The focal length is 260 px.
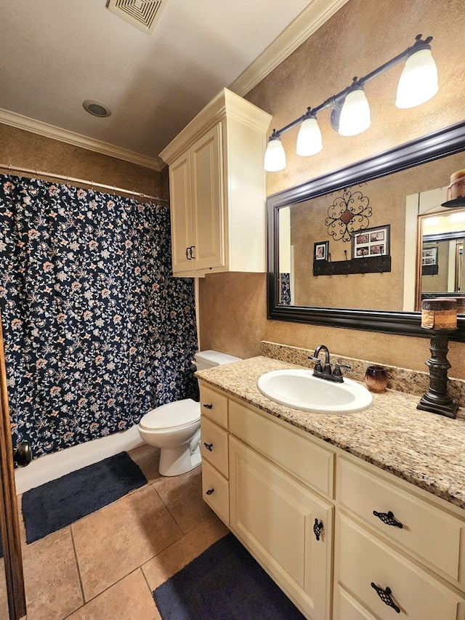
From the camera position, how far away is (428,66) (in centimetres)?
88

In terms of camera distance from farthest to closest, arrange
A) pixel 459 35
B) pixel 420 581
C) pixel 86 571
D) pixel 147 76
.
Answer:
pixel 147 76 > pixel 86 571 > pixel 459 35 > pixel 420 581

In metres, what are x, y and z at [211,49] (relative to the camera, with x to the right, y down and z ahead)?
(-0.12, -1.43, 1.42)

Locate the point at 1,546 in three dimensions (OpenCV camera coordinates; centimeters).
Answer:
(-73, 75, 82)

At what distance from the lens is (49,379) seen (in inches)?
69.1

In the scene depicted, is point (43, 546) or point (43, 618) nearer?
point (43, 618)

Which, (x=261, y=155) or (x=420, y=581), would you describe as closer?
(x=420, y=581)

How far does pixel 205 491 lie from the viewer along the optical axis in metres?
1.45

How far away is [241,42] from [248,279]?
51.0 inches

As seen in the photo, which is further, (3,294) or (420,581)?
(3,294)

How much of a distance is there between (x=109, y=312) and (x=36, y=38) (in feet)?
5.09

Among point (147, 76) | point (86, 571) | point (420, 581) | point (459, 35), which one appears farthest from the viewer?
point (147, 76)

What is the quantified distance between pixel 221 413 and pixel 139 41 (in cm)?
196

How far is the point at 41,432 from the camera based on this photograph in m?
1.75

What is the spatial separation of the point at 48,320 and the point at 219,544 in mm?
1667

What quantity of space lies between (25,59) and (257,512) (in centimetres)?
262

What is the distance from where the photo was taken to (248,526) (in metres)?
1.17

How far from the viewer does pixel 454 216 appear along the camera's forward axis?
38.1 inches

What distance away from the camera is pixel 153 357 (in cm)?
219

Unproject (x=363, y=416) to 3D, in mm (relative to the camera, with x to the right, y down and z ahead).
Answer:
(457, 373, 905)

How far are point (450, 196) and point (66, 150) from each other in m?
2.57

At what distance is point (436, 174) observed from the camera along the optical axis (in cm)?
100

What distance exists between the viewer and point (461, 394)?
0.95m
